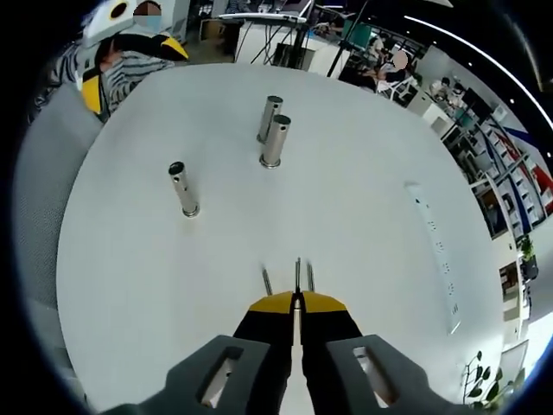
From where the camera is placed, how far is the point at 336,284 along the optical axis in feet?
0.575

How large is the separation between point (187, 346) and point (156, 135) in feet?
0.897

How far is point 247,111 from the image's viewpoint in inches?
10.69

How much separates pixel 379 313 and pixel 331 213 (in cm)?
13.5

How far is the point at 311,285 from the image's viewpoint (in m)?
0.168

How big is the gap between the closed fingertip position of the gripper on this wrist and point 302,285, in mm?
43

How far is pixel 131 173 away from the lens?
169 mm

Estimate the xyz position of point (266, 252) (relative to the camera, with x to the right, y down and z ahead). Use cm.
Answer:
(-2.0, 4.0, 17.3)

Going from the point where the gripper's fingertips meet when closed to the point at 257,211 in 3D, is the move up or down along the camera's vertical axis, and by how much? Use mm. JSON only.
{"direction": "up", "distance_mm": 62}

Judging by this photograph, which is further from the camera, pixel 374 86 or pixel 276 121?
pixel 374 86

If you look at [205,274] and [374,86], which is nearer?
[205,274]

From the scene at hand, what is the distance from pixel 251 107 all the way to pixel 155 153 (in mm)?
178

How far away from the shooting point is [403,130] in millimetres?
445

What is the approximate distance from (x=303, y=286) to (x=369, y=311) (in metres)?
0.085

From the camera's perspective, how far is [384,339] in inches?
6.04

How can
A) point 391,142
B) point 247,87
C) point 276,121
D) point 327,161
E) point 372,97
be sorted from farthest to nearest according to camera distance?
point 372,97 > point 391,142 > point 247,87 > point 327,161 > point 276,121

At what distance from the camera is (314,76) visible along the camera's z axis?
0.453 metres

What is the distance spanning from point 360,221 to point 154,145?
0.992ft

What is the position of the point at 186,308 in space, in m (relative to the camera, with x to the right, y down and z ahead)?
(-0.090, 0.085, 0.128)

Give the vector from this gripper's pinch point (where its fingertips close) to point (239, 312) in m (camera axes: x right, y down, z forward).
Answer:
(-0.046, 0.027, 0.015)

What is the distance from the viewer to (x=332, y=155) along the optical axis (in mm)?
268

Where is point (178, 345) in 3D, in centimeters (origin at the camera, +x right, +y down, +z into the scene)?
(-9.7, 11.8, 10.8)

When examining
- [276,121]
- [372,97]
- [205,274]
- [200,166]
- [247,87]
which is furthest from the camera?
[372,97]

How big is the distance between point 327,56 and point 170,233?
2.021 m

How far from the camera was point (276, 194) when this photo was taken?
8.17 inches

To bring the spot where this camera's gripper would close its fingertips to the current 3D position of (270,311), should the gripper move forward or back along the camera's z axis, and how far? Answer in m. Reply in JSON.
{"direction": "back", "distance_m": 0.043}

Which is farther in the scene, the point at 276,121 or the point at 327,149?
the point at 327,149
